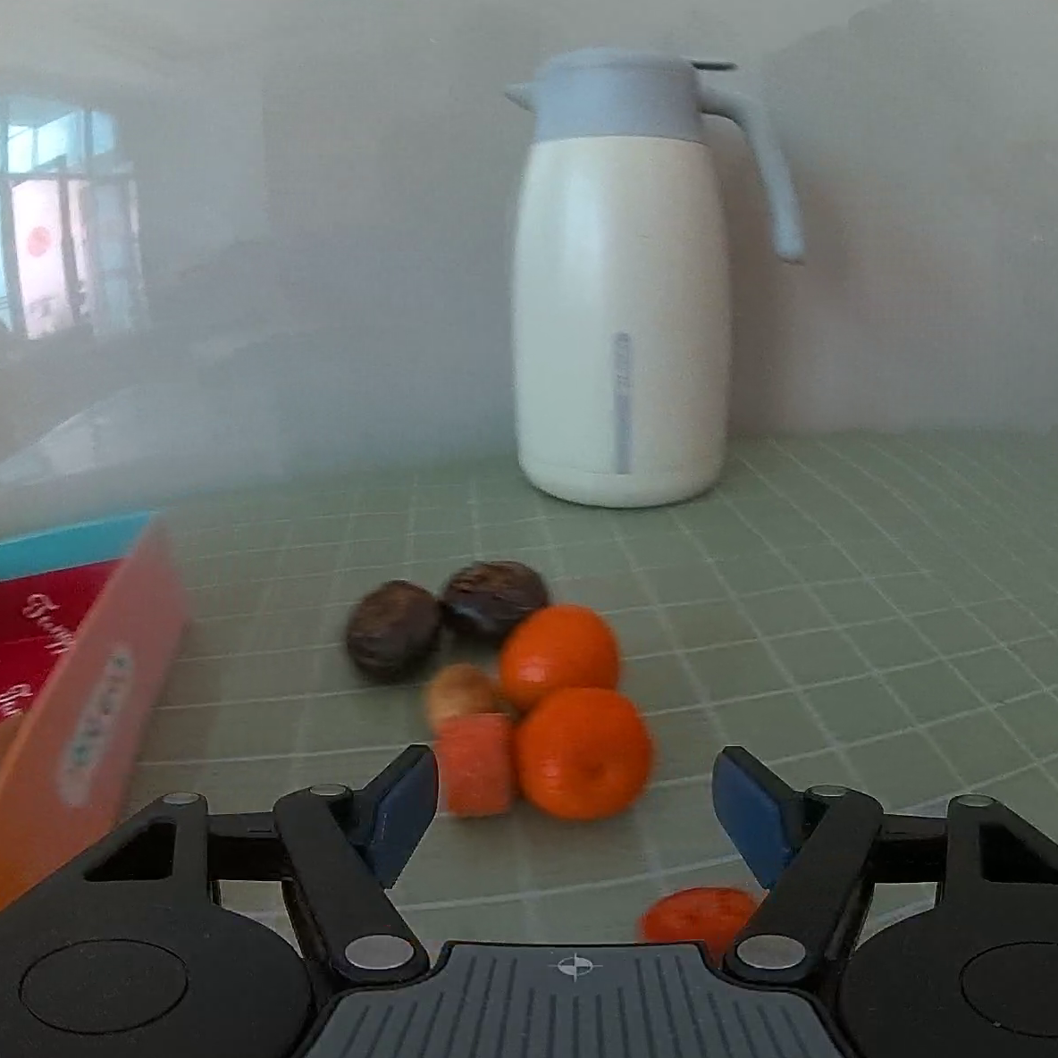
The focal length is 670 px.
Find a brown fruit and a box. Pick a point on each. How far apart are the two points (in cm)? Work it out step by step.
Brown fruit: at (390, 636), depth: about 24.2 cm
Box: at (57, 628), depth: about 27.5 cm
Difference in the image plane: about 20.5 cm
Depth difference = 27.5 - 24.2 = 3.3 cm
Total distance = sqrt(difference in the image plane^2 + depth difference^2) = sqrt(20.5^2 + 3.3^2) = 20.8 cm
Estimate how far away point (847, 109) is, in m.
0.380
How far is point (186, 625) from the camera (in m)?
0.290
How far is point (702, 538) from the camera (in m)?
0.350
